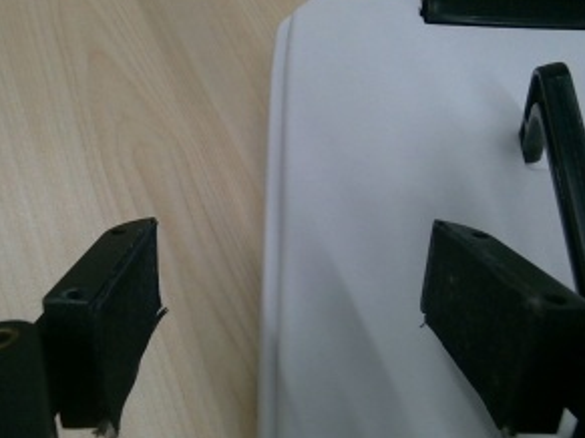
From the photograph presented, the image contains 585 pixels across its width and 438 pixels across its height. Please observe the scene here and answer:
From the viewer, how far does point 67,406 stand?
6.7 centimetres

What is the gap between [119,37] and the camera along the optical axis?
0.191m

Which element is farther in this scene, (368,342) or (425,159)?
(425,159)

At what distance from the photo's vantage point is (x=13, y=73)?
0.180 metres

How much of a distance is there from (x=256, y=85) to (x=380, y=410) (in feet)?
0.444

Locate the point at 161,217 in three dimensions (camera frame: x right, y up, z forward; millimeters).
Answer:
(-51, 0, 167)

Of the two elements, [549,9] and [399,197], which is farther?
[549,9]

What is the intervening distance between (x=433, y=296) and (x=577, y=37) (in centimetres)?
14.2

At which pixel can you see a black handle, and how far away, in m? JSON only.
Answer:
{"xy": [565, 145], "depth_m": 0.116}

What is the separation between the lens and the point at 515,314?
7.4 centimetres

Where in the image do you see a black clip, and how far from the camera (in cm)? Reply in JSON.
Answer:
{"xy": [513, 7], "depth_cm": 17.8}

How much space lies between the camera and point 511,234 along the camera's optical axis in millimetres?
150

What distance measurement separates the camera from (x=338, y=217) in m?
0.145

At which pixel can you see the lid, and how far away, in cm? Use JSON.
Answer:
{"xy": [427, 125], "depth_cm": 15.9}

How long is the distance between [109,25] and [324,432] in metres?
0.189

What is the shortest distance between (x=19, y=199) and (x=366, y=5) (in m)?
0.158

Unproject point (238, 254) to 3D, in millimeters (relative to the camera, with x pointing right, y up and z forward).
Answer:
(-21, -13, 166)

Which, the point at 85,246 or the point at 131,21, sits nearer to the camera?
the point at 85,246

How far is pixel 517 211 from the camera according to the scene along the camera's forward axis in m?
0.153

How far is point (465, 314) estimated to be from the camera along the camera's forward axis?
3.47 inches
